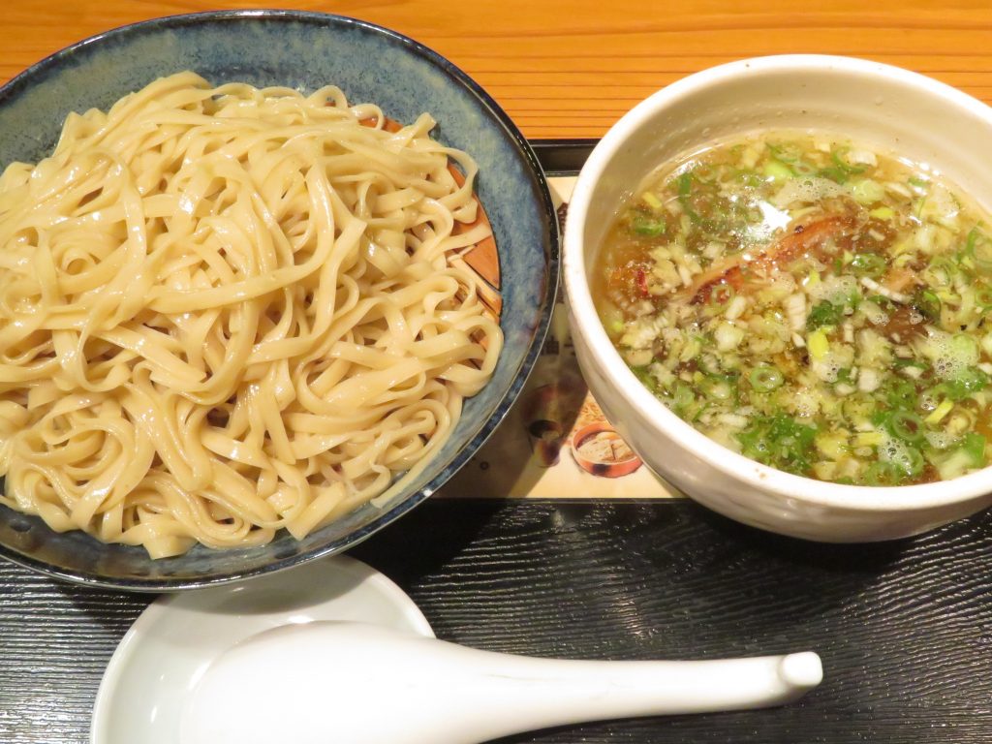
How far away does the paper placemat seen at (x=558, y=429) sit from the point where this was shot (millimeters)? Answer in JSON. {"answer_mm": 329}
